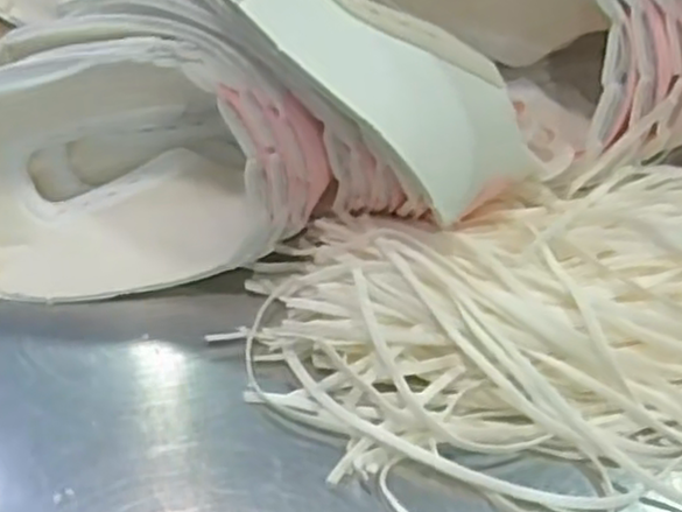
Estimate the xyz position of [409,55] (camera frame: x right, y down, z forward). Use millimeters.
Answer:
(34, -102, 439)

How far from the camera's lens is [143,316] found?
48.9 cm

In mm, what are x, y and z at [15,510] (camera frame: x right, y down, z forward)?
(-169, 132, 417)

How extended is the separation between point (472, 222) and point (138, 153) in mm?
217

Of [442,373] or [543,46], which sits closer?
[442,373]

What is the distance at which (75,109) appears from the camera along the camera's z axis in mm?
495

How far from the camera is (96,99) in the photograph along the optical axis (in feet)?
1.634

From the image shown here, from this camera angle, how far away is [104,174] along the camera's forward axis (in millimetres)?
535

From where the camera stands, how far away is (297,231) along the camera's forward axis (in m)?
0.490

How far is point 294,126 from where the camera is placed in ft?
1.471

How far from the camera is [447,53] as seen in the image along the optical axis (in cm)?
45.8

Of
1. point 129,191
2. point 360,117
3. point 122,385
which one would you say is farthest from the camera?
point 129,191

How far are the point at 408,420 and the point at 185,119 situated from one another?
23.6 cm

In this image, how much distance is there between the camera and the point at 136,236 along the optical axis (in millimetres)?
504

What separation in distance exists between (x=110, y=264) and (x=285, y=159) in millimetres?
132

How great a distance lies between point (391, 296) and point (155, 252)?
0.485ft

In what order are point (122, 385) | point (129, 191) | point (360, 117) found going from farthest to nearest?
point (129, 191) → point (122, 385) → point (360, 117)

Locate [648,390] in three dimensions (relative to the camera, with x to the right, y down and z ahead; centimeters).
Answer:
(16.2, 7.2, 45.3)

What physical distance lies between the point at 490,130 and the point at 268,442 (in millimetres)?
205

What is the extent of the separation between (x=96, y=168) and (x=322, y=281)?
0.566 feet

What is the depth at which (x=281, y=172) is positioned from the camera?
1.495 feet

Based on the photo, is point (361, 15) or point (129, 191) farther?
point (129, 191)
